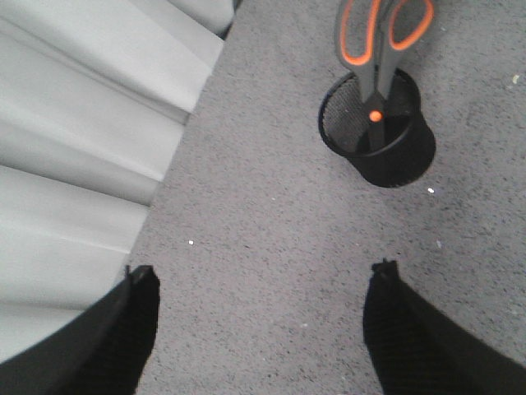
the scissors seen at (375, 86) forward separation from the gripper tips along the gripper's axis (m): 0.263
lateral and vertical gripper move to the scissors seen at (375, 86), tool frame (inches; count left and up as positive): (-4.0, 1.0)
